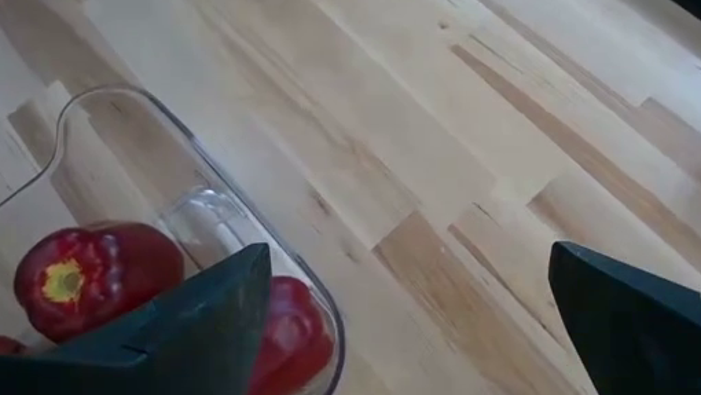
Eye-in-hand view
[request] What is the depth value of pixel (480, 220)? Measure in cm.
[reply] 27.3
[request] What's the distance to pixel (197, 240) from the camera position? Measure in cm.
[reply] 29.1
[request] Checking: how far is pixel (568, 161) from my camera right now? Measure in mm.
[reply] 276
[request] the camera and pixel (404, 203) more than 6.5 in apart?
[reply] yes
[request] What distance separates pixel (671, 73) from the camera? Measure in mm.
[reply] 283
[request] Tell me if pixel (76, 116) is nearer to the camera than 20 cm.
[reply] no
